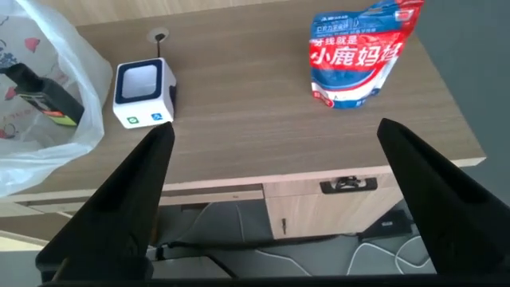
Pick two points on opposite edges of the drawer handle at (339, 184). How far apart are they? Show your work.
Actual span ≈ 10.2 cm
Endpoints: (320, 186), (376, 181)
Span in pixels = √((376 − 320)² + (186 − 181)²) = 56 px
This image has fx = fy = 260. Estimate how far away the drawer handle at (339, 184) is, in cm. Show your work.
Depth = focal length × actual span / span in pixels = 260 × 10.2 / 56 = 47.4 cm
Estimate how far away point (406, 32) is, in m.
0.37
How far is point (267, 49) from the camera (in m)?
0.58
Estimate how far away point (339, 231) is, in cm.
91.5
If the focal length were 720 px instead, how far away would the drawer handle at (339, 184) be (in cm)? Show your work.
Depth = focal length × actual span / span in pixels = 720 × 10.2 / 56 = 131.1 cm
